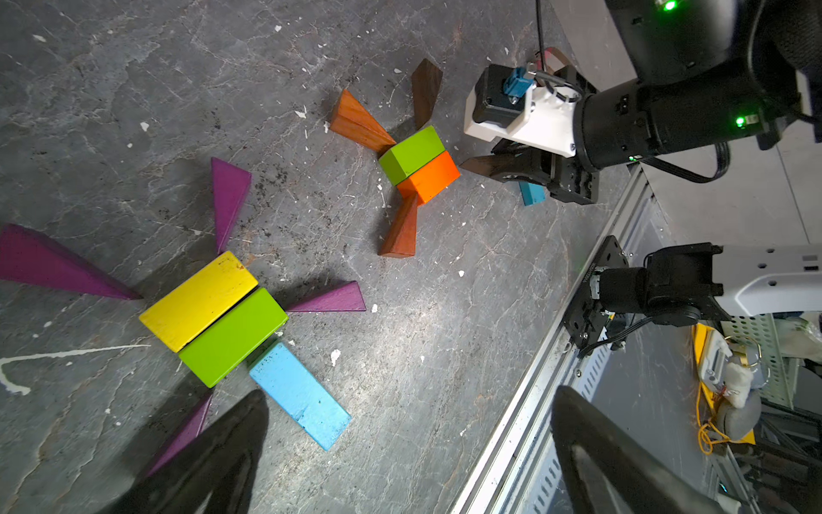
1. Should the jaws be shifted right to match up with the yellow brick? Write 1 for yes and 0 for no.
0
2. Should the jaws be shifted right to match up with the orange-brown wedge? Write 1 for yes and 0 for no.
0
3. Determine if the end effector, advanced 10 centimetres along its pointing direction, would still be short of the yellow brick. Write 1 for yes and 0 for no.
0
4. How far in the gripper's pointing direction does the orange-brown wedge lie beyond the fingertips, in cm?
21
